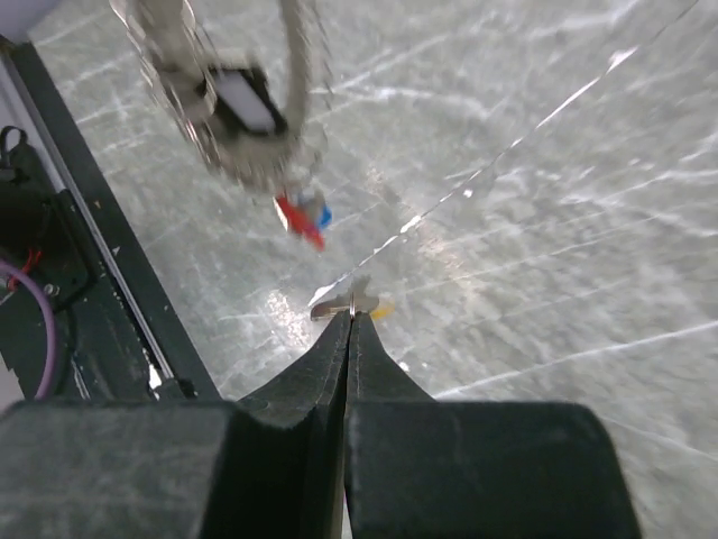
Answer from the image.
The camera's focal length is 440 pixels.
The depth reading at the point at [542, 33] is 37 cm.
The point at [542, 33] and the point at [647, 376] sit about 28 cm from each other.
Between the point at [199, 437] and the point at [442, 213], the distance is 33 cm.
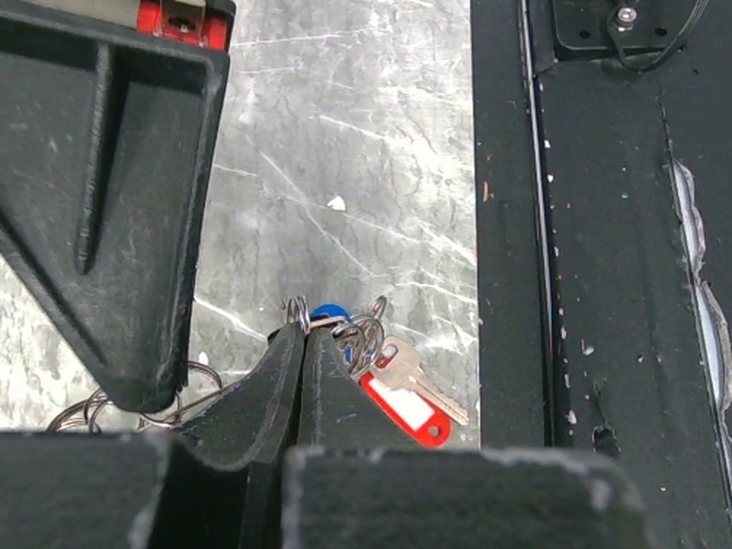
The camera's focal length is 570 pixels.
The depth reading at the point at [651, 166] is 30 cm.
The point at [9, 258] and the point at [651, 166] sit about 29 cm from each other.
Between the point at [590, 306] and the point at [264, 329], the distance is 16 cm.
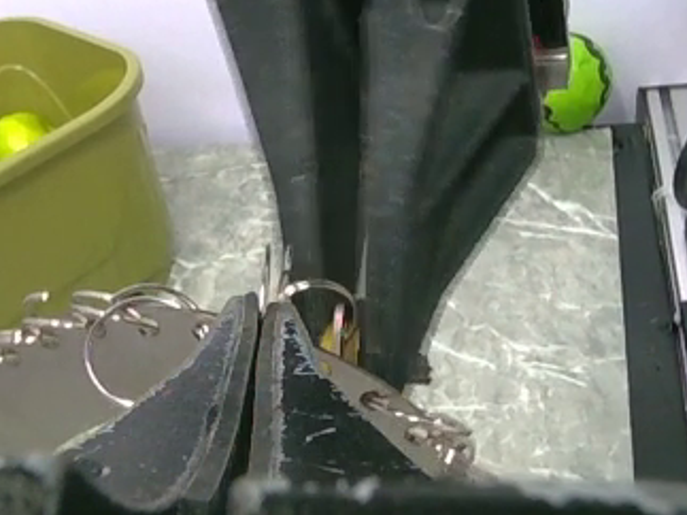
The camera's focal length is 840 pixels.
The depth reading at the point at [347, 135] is 17 cm.
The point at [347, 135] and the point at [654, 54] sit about 62 cm from each other.
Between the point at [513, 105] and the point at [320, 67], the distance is 5 cm.
